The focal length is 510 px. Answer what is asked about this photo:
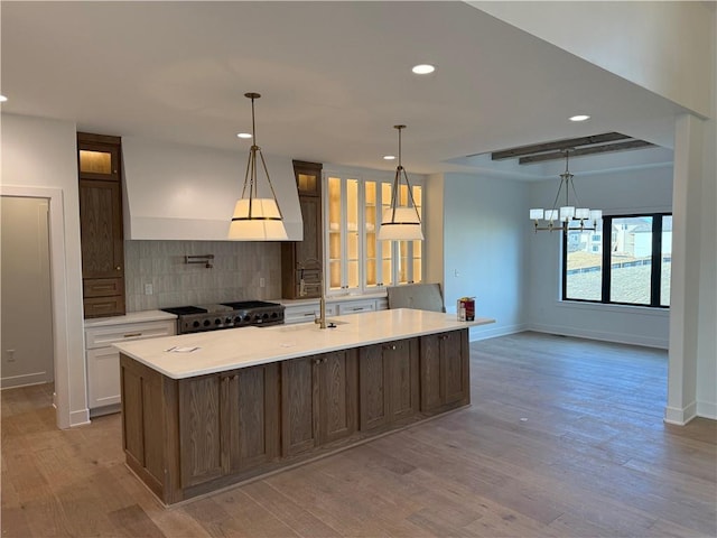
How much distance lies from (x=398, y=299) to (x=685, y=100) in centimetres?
402

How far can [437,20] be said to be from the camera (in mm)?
2439

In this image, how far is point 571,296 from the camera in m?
8.61

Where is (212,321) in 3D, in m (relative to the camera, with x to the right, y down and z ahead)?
(-1.46, 0.52, 5.05)

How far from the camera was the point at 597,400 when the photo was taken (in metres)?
5.00

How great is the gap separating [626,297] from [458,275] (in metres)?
2.67

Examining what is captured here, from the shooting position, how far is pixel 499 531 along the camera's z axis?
2.74 metres

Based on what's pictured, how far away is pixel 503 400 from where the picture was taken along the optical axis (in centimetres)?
504

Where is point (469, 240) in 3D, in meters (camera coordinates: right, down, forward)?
(1.75, -0.45, 7.95)

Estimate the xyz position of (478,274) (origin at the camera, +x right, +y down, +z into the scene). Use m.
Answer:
(1.93, 0.08, 8.11)

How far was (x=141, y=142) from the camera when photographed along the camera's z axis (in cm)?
490

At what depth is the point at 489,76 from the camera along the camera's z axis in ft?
10.6

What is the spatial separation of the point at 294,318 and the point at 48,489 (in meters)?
3.04

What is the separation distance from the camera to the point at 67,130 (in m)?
4.32

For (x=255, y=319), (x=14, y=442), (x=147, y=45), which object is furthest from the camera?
(x=255, y=319)

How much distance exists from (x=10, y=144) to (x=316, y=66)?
2.75m

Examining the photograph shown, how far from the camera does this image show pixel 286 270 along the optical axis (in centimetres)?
622

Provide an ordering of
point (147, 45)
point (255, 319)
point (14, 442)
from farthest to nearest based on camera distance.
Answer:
point (255, 319) > point (14, 442) > point (147, 45)

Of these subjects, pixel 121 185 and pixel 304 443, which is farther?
pixel 121 185

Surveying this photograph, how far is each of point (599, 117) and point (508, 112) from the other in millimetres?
870

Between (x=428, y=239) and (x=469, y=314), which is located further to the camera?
(x=428, y=239)

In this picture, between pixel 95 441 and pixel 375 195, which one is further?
pixel 375 195

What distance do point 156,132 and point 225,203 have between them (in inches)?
39.8
